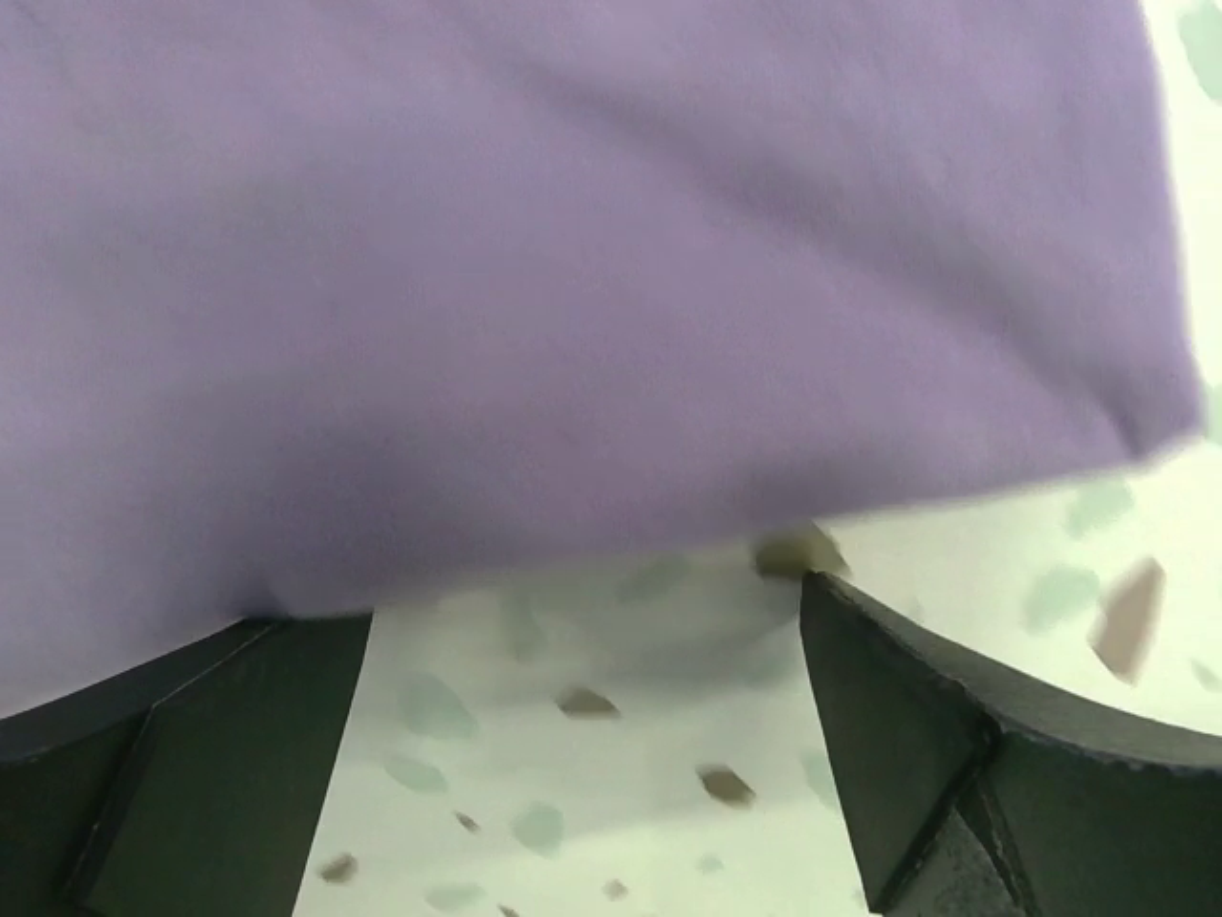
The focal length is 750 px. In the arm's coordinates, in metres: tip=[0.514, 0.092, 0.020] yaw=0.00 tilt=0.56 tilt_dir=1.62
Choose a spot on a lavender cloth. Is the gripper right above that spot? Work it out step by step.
Lavender cloth: pixel (396, 295)
Where the gripper would land: (583, 580)
Offset right in the picture ≈ -0.032 m
Offset up in the picture ≈ 0.056 m
Picture right, in the arm's axes = (cos(yaw), sin(yaw)) = (cos(0.00), sin(0.00)) = (1.000, 0.000)
Picture up, in the arm's axes = (-sin(yaw), cos(yaw)) = (0.000, 1.000)
Move = offset right · picture right + offset up · picture up = -0.032 · (1.000, 0.000) + 0.056 · (0.000, 1.000) = (-0.032, 0.056) m
New position = tip + move = (0.514, 0.092) + (-0.032, 0.056) = (0.482, 0.148) m
Length of the move = √((-0.032)² + 0.056²) = 0.064 m
Lined up (within 0.02 m)? 0.064 ≥ 0.02, so no
